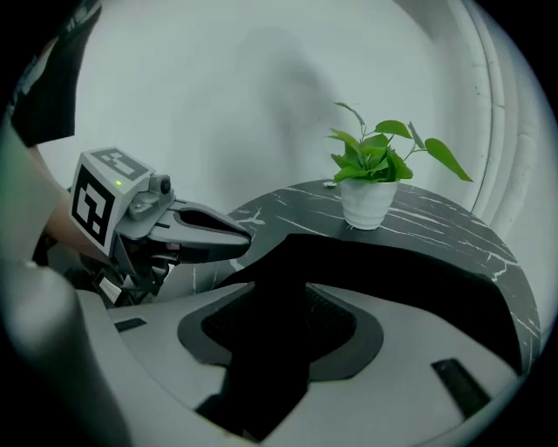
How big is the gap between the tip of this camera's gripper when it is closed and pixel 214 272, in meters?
0.138

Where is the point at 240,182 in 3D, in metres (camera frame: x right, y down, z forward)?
(-0.150, -0.152, 0.489)

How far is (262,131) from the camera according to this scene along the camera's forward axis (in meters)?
0.404

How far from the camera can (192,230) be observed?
113mm

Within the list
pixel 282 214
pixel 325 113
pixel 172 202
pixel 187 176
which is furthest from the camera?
pixel 187 176

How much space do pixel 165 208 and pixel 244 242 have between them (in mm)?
98

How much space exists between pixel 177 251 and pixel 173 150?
0.523m

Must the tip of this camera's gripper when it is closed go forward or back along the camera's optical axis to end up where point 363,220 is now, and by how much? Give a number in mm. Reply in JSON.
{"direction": "forward", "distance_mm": 106}

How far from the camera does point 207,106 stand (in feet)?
1.110

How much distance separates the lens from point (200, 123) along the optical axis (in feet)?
1.195

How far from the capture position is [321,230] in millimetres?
249

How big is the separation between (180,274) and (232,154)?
415 millimetres

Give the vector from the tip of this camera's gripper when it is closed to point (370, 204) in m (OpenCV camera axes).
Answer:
(0.154, -0.080, 0.079)

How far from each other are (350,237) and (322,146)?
379 mm

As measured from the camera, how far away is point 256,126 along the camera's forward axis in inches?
15.48

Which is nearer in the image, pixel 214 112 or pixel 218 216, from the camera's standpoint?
pixel 218 216

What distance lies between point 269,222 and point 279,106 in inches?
15.47

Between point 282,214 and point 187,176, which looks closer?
point 282,214

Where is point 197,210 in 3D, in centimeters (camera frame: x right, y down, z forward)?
(-10.7, -1.4, 15.7)

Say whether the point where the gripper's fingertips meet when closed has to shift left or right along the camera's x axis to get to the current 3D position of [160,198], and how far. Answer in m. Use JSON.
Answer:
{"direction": "left", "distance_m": 0.120}

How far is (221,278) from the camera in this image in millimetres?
186

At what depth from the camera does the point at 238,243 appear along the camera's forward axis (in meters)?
0.140

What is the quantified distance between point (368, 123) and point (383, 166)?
18.31 inches

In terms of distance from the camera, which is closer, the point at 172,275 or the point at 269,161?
the point at 172,275

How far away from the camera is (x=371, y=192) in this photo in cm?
17.2

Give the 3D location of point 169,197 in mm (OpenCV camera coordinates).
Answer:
(-132, -28, 131)

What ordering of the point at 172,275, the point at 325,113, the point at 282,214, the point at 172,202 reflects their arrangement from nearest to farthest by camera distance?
the point at 172,202
the point at 172,275
the point at 282,214
the point at 325,113
